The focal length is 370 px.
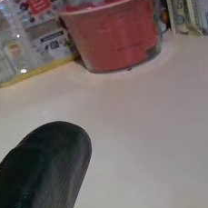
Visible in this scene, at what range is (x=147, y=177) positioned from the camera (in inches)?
10.03

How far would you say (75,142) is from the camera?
9.7 cm

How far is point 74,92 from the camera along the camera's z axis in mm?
442

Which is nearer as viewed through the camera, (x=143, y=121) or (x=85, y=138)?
(x=85, y=138)

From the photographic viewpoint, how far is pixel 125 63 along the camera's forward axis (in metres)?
0.45

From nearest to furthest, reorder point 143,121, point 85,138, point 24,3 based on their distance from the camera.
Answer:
1. point 85,138
2. point 143,121
3. point 24,3

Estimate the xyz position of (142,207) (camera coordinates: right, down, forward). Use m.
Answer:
(0.024, 0.065, 0.230)

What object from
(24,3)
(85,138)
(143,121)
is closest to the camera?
(85,138)

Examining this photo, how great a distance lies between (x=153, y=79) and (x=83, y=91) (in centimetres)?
8.4

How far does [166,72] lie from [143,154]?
0.506 feet

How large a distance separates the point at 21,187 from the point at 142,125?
255mm

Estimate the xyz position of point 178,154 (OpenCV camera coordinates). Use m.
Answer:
(0.055, 0.037, 0.266)

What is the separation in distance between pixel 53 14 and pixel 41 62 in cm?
6.8

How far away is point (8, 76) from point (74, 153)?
0.45m

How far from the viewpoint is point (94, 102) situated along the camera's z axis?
0.40 m

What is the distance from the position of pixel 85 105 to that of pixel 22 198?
13.01 inches

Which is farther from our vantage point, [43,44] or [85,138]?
[43,44]

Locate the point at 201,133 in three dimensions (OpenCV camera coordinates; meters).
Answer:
(0.076, 0.023, 0.282)

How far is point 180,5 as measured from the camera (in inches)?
19.48

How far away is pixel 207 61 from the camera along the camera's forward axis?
40.5 centimetres

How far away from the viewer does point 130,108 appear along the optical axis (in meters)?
0.36

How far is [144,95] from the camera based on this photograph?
0.38 meters
